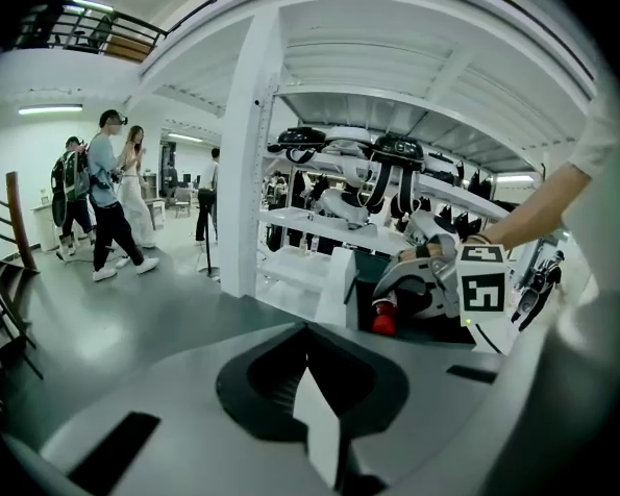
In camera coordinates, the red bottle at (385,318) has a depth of twenty-two centimetres.
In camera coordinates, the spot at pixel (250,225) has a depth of one hundred eight centimetres.
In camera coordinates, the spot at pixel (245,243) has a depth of one hundred nine centimetres.
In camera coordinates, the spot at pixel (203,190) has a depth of one hundred thirty-nine centimetres.
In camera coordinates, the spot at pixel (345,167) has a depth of seventy-four centimetres.
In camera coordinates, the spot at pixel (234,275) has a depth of one hundred fifteen centimetres.
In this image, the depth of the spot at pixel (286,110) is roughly two hundred thirty-eight centimetres.
